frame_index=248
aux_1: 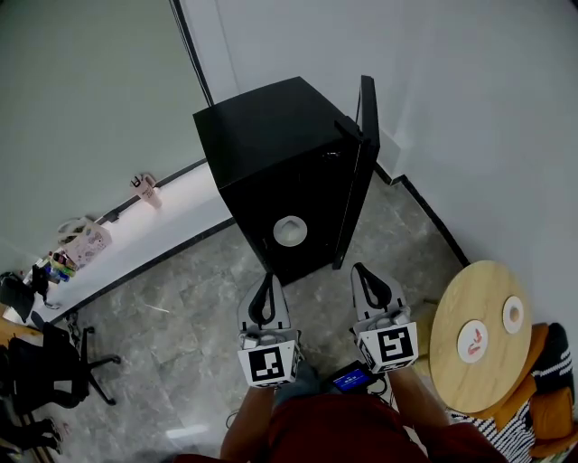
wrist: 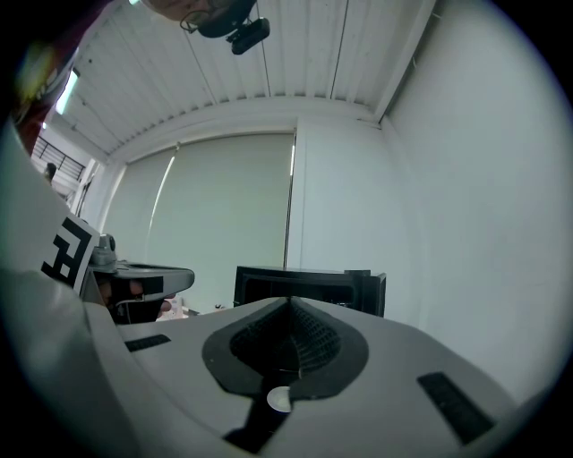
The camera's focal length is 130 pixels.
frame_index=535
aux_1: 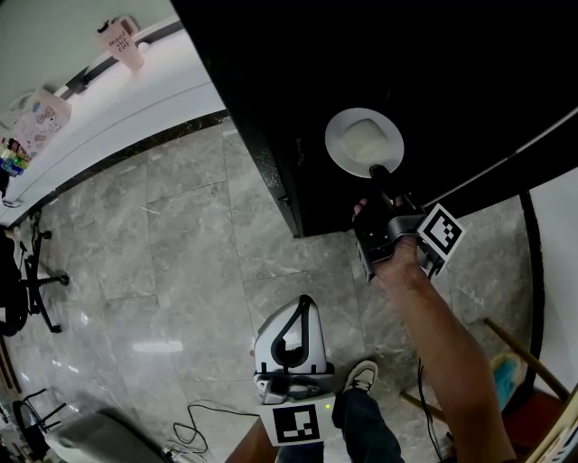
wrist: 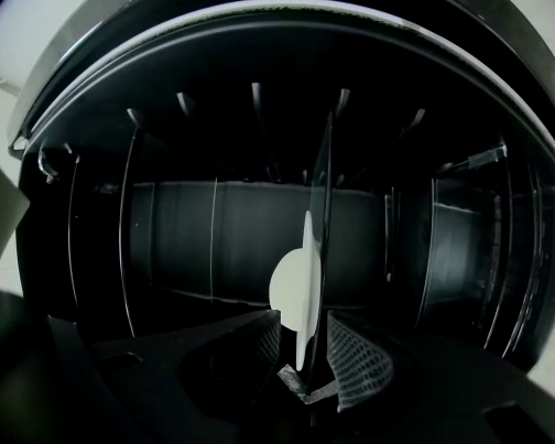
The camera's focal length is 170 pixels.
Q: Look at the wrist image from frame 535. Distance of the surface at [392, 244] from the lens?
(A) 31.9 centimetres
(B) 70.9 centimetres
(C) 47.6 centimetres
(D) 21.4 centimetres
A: (A) 31.9 centimetres
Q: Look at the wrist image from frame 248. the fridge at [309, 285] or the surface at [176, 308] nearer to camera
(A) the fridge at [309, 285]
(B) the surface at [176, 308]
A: (A) the fridge at [309, 285]
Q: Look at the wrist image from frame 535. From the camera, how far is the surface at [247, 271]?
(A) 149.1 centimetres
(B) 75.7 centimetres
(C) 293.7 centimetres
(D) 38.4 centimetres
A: (D) 38.4 centimetres
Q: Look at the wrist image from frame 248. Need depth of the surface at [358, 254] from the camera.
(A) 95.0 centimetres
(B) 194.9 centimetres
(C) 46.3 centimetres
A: (A) 95.0 centimetres
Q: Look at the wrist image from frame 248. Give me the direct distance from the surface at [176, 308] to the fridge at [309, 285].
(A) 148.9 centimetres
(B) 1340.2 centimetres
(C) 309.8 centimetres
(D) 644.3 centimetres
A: (A) 148.9 centimetres
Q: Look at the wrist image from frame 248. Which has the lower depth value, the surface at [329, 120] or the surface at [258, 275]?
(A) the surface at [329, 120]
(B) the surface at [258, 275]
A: (B) the surface at [258, 275]
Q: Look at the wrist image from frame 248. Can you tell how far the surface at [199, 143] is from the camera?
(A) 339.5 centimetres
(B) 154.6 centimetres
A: (B) 154.6 centimetres
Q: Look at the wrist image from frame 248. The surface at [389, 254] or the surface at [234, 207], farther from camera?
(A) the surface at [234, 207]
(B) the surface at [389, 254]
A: (A) the surface at [234, 207]
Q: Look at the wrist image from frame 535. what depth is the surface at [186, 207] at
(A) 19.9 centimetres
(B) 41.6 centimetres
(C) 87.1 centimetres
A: (B) 41.6 centimetres
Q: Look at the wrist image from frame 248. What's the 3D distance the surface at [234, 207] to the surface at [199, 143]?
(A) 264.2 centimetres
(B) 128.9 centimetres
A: (B) 128.9 centimetres
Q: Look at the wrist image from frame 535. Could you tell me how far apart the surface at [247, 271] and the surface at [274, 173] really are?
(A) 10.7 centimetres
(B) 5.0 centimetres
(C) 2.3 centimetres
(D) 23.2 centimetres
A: (D) 23.2 centimetres
